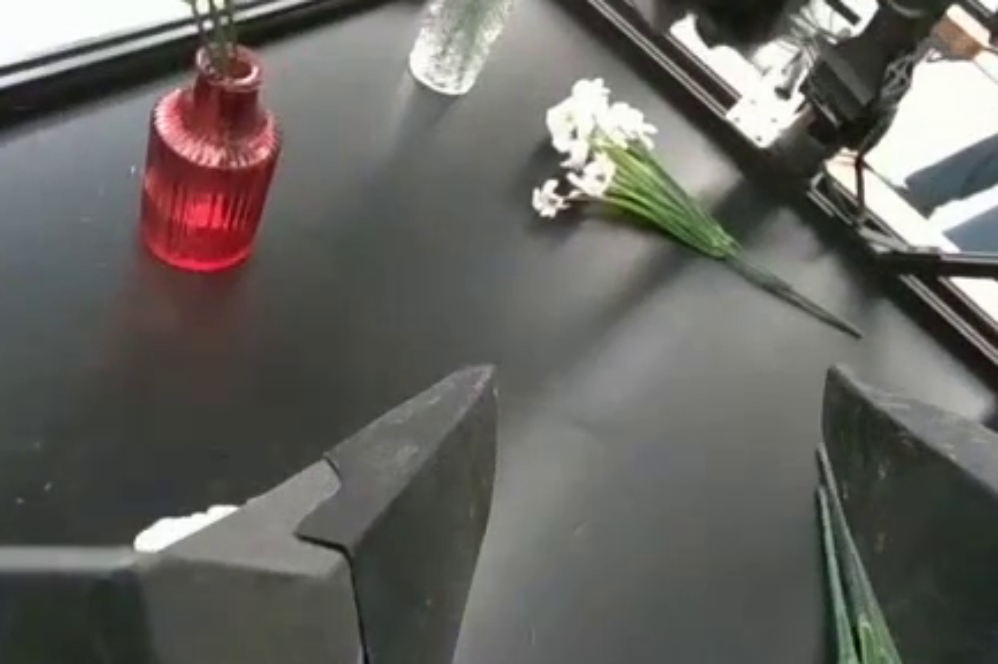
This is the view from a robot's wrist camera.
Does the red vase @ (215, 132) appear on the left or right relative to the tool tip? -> Left.
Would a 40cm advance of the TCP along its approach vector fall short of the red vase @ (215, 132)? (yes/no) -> No.
